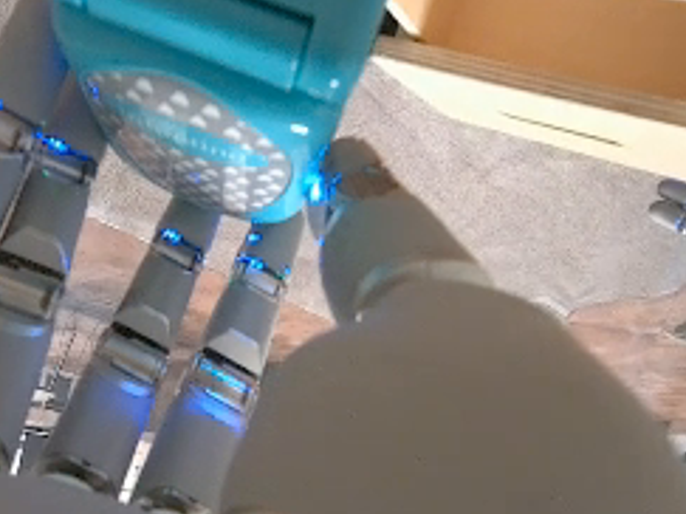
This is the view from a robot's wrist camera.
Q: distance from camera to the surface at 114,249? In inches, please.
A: 23.0 in
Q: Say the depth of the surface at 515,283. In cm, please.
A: 85.7 cm
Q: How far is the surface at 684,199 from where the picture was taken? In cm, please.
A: 57.8 cm
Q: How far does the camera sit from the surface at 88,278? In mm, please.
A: 580 mm
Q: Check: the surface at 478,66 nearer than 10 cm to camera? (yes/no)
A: No
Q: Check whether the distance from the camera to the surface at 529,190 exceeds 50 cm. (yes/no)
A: Yes
